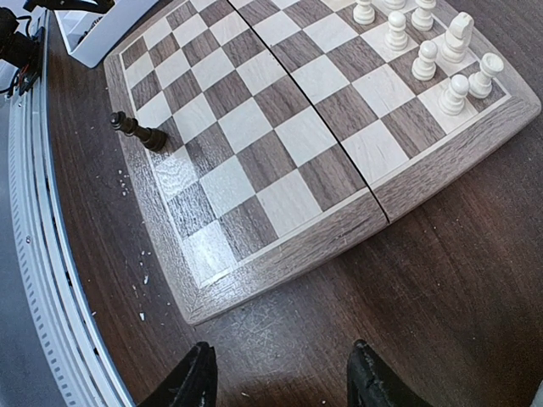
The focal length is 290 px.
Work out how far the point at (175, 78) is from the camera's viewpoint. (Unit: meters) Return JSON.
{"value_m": 0.211}

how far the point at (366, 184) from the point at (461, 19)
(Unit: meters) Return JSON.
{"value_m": 0.116}

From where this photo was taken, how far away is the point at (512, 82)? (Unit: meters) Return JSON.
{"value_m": 0.137}

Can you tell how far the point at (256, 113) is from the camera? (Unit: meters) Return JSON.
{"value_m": 0.183}

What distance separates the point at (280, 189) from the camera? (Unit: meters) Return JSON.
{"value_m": 0.170}

